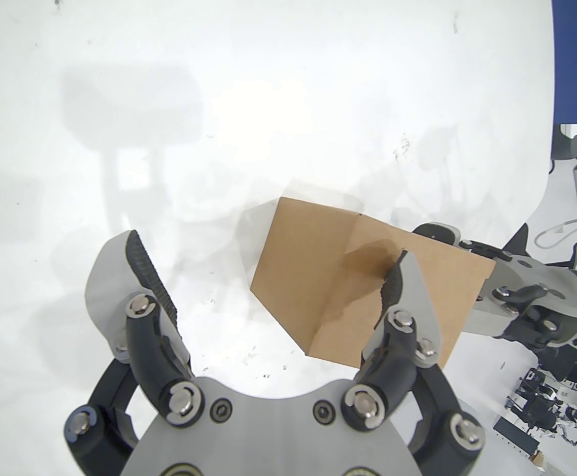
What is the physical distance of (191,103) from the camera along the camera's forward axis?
14.0 cm

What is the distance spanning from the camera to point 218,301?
0.605ft

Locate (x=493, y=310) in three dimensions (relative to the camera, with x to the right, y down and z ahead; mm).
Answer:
(146, 52, 175)

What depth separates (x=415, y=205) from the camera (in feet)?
0.918

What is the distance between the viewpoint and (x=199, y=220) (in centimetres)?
16.1

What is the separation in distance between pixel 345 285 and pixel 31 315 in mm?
180

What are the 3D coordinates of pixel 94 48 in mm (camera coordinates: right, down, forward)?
(-98, -97, 110)

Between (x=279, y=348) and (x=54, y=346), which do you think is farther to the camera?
(x=279, y=348)

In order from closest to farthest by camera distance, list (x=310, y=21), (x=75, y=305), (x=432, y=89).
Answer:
(x=75, y=305)
(x=310, y=21)
(x=432, y=89)

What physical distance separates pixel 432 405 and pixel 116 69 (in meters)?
0.198

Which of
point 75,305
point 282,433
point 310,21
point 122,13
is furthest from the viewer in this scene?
point 310,21

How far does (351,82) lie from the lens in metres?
0.194

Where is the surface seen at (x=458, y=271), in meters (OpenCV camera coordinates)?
(0.102, 0.020, 0.149)

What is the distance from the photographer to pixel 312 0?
0.161 metres

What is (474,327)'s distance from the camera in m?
0.186

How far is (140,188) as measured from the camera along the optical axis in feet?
0.451

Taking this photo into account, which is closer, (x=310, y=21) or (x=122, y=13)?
(x=122, y=13)

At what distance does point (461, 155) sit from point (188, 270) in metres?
0.331

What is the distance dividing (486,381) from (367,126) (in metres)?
4.928

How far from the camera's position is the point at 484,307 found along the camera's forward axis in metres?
0.177

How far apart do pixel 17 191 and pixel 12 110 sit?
0.129 feet

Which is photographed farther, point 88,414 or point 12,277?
point 12,277

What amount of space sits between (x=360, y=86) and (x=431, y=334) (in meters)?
0.194
